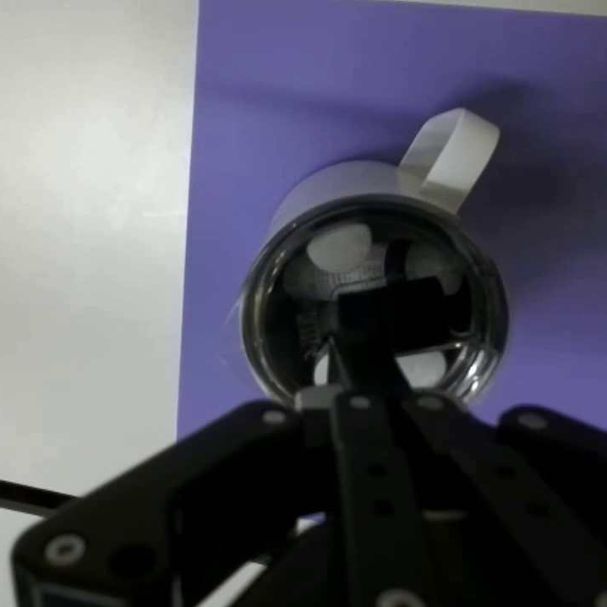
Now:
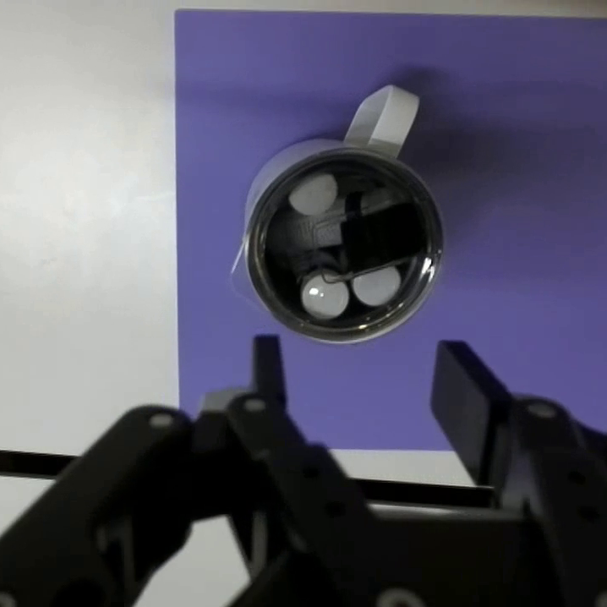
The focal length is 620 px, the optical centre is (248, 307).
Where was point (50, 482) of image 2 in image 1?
[29, 516]
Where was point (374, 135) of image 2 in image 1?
[431, 177]
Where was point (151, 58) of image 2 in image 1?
[170, 47]
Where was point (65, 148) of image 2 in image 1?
[63, 148]
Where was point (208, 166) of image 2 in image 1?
[229, 183]
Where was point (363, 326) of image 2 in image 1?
hidden
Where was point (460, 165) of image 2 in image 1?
[548, 208]
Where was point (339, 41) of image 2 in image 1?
[406, 40]
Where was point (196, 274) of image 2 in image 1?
[206, 308]
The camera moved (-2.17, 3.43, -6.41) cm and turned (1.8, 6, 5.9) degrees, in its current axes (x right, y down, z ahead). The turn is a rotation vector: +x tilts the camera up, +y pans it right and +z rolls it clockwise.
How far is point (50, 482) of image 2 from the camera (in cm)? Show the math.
In image 1: (29, 516)
Lens distortion: small
Corrected for the turn = (29, 516) rotated by (-1.8, -6, -5.9) degrees = (-25, 574)
Parallax in y = 574 - 482 = 92 px
Pixels from centre = 574 - 307 = 267 px
Depth = (focal length * move down - pixels from centre * move ahead) / parallax = (620 * 3.43 - 267 * (-6.41)) / 92 = (2126.6 - (-1711.47)) / 92 = 3838.07 / 92 = 41.7 cm
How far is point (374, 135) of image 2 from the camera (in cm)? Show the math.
In image 1: (431, 177)
Lens distortion: small
Corrected for the turn = (431, 177) rotated by (-1.8, -6, -5.9) degrees = (349, 186)
Parallax in y = 186 - 135 = 51 px
Pixels from centre = 186 - 307 = -121 px
Depth = (focal length * move down - pixels from centre * move ahead) / parallax = (620 * 3.43 - (-121) * (-6.41)) / 51 = (2126.6 - 775.61) / 51 = 1350.99 / 51 = 26.5 cm
